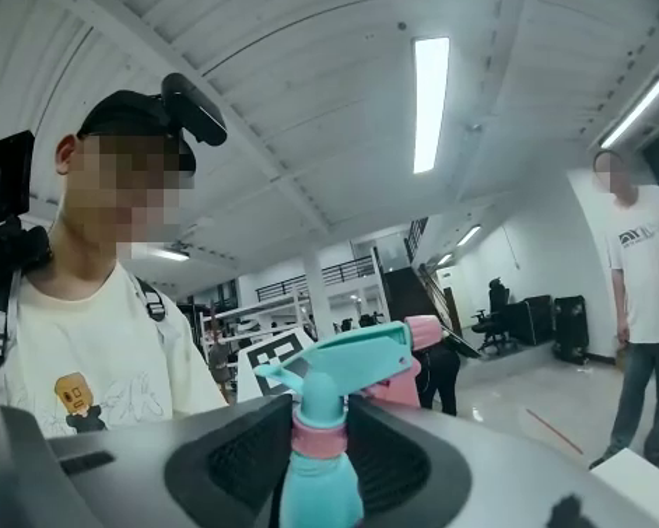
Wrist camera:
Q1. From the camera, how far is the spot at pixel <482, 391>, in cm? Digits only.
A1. 221.2

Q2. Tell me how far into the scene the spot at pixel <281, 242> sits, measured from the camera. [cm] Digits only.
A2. 383.0

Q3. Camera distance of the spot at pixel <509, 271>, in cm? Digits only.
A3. 361.9

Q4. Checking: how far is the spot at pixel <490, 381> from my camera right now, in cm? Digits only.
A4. 239.4

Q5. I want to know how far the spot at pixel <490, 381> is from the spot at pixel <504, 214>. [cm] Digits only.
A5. 308.5

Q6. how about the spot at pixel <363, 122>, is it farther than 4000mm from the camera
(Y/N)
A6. N.

